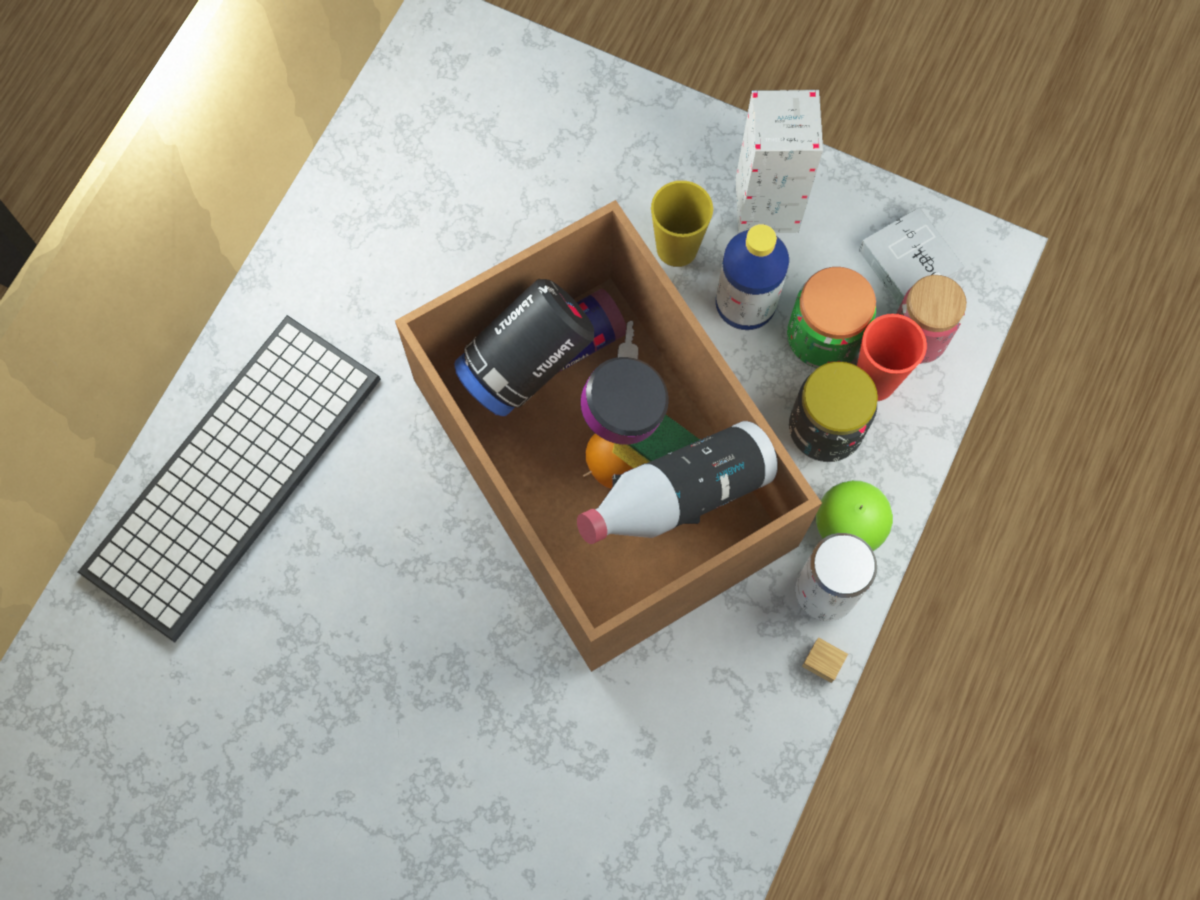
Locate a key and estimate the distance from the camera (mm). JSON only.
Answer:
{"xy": [628, 346], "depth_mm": 1622}

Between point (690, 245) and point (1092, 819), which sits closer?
point (690, 245)

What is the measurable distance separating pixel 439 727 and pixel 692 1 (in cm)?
177.4

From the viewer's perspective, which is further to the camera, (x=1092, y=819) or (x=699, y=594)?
(x=1092, y=819)

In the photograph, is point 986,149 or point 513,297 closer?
point 513,297

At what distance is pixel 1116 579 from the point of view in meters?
2.50

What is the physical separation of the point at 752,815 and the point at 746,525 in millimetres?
303

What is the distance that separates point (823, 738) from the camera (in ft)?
5.02

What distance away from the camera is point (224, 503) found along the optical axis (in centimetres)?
158.8

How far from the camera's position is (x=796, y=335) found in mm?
1619

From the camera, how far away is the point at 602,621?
1565mm

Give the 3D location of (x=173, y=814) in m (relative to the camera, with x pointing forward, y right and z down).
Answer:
(1.504, -0.431, 0.369)

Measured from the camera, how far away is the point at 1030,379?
8.560 ft

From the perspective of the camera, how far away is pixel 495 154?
1.74 meters

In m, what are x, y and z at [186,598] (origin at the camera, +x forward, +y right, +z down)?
(1.556, -0.433, 0.155)

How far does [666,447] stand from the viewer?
1513mm

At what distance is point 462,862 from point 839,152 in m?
0.90

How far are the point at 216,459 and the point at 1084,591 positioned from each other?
1530 mm

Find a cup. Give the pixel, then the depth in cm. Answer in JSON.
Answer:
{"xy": [891, 352], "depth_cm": 162.2}
